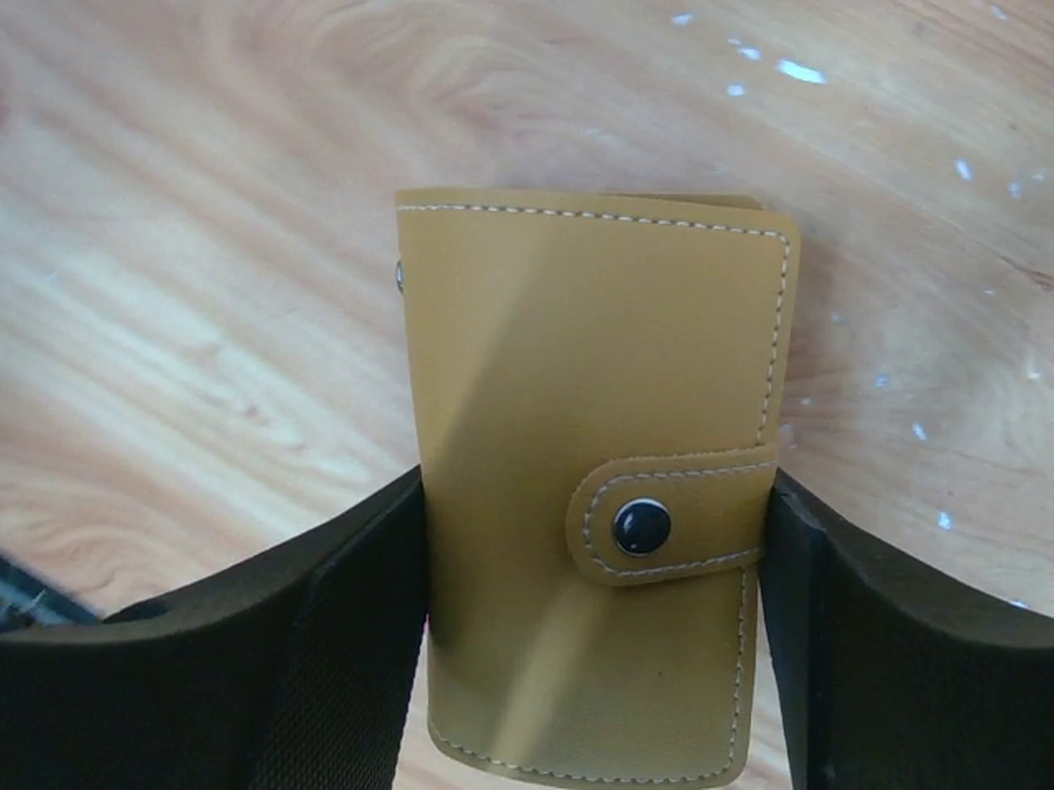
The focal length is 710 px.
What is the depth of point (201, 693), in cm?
6.2
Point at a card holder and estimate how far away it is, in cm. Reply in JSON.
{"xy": [598, 303], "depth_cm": 11.0}
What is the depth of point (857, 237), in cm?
14.7
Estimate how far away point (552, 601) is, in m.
0.117
